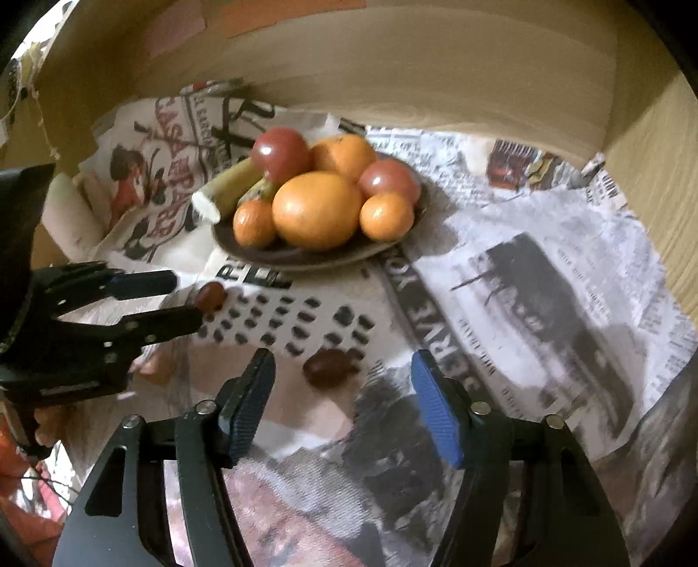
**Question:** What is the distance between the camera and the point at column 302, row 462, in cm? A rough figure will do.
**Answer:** ~11 cm.

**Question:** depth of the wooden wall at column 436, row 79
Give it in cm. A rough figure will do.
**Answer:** ~23 cm.

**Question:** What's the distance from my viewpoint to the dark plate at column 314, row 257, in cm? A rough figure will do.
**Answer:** ~17 cm.

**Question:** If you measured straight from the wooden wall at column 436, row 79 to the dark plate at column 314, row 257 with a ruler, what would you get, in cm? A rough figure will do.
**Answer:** ~27 cm.

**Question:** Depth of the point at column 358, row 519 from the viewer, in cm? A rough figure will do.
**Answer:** ~8 cm.

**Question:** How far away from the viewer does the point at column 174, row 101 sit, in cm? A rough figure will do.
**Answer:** ~22 cm.

